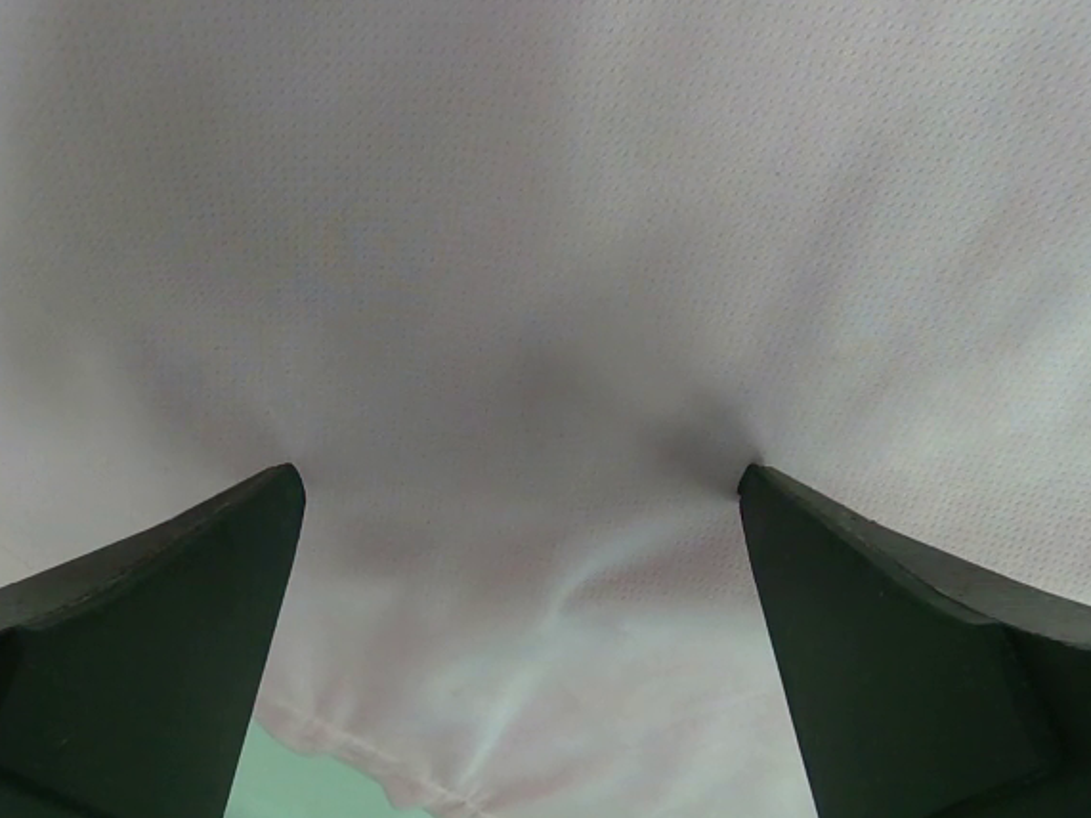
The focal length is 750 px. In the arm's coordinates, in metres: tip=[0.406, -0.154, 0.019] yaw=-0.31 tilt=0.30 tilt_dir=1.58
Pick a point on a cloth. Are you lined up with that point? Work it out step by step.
Cloth: at (518, 232)
Where the gripper would land: (518, 470)
Offset right in the image: about 0.001 m
Offset up in the image: about 0.052 m
Image right, in the arm's axes = (cos(yaw), sin(yaw)) = (cos(-0.31), sin(-0.31)) = (0.952, -0.305)
Image up, in the arm's axes = (-sin(yaw), cos(yaw)) = (0.305, 0.952)
Move = offset right * image right + offset up * image up = 0.001 * (0.952, -0.305) + 0.052 * (0.305, 0.952) = (0.017, 0.049) m
New position = tip + move = (0.406, -0.154) + (0.017, 0.049) = (0.423, -0.105) m
Length of the move = sqrt(0.017^2 + 0.049^2) = 0.052 m
Lined up (within 0.02 m)? 0.052 >= 0.02, so no
